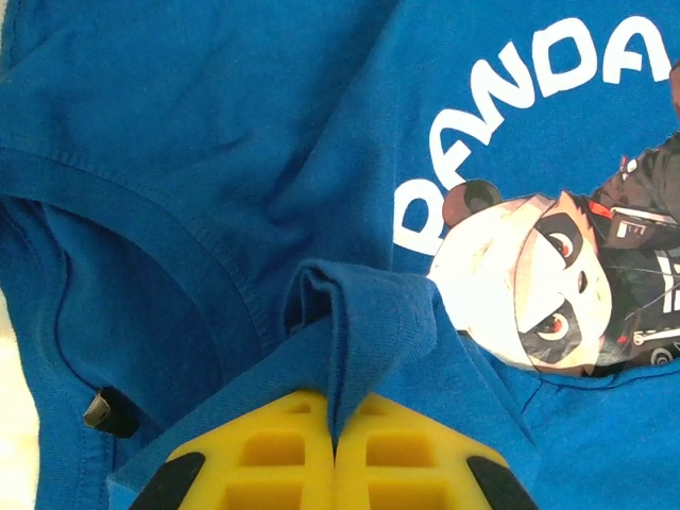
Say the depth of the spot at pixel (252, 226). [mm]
154
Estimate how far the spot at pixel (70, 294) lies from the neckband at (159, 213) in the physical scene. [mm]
42
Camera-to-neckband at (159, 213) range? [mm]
147
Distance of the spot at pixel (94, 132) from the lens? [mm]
148
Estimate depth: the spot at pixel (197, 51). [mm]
155
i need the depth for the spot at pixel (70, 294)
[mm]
144
